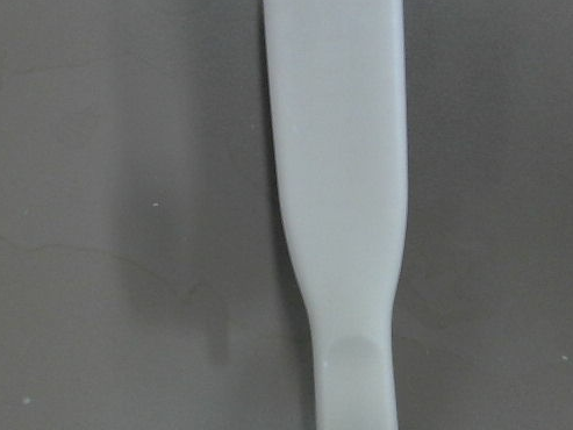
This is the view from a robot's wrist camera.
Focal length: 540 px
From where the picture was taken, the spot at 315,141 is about 156 millimeters away.
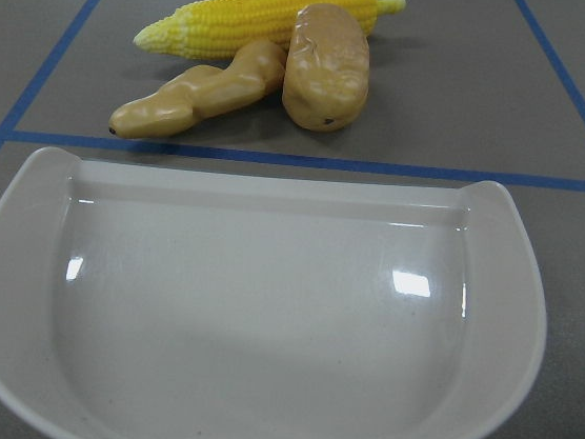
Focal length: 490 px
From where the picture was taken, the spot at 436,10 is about 457 millimeters away.
